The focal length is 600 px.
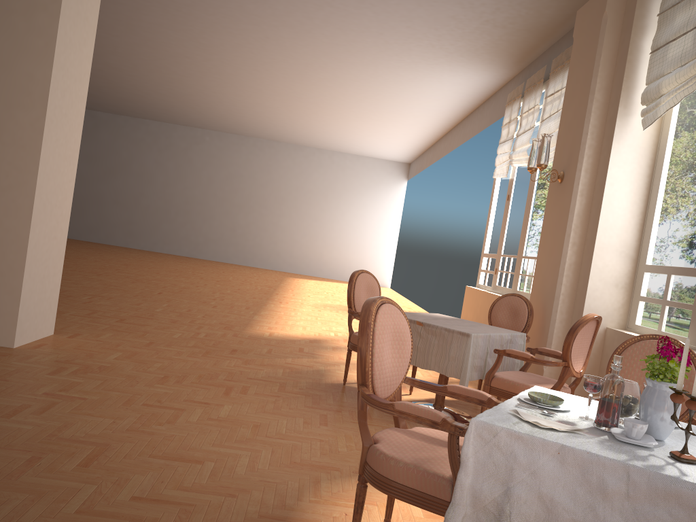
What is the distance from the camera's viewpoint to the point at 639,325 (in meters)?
4.43

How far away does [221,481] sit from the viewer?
2632mm

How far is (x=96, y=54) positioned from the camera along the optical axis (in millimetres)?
11638

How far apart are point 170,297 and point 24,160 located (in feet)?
14.4

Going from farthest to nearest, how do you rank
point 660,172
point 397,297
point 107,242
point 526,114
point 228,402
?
point 107,242 > point 397,297 > point 526,114 > point 660,172 > point 228,402

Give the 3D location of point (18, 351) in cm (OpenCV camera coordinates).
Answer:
(-234, 59, 426)

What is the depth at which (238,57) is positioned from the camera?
10.3 meters

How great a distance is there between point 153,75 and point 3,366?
33.0ft

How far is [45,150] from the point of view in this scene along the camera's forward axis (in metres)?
4.36

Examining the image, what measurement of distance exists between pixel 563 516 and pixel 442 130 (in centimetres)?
1266

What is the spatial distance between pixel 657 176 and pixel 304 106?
9.80 metres

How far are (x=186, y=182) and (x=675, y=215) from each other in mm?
16419

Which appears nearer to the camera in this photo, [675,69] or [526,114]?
[675,69]

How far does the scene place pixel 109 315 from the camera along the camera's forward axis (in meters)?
6.32

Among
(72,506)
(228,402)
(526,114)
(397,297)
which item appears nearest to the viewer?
(72,506)

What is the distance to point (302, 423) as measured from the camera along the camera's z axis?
11.9 feet

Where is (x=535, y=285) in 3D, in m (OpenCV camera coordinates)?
(1.63, 0.15, 5.26)

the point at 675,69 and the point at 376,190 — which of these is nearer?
the point at 675,69

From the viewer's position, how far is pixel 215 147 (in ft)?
61.5

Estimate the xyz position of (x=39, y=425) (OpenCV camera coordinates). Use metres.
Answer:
(-1.51, 0.77, 2.94)

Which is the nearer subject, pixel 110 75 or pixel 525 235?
pixel 525 235

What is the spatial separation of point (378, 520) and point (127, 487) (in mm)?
1032

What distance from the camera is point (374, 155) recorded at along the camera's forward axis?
61.2ft
